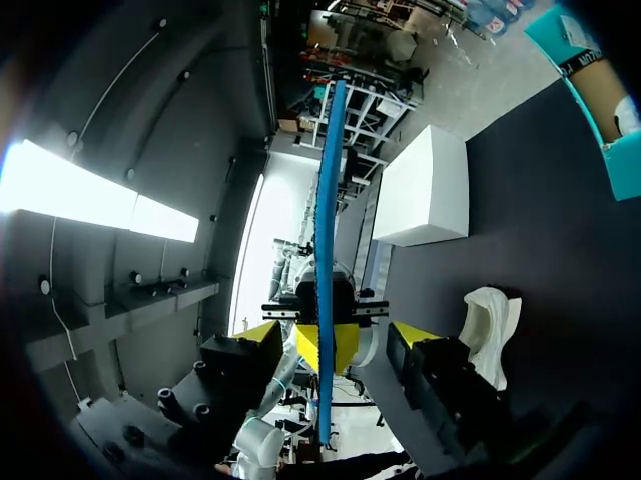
between the surface at (x=246, y=144) and the surface at (x=452, y=103) which is further from camera Answer: the surface at (x=246, y=144)
between the surface at (x=178, y=284) and the surface at (x=354, y=420) which is further from camera Answer: the surface at (x=178, y=284)
between the surface at (x=390, y=206) and the surface at (x=346, y=224) which is further from camera Answer: the surface at (x=346, y=224)
If you measured straight from the surface at (x=246, y=144) to the surface at (x=178, y=284) with a ruler, what would you get? In meters, please. Answer: 3.71 m
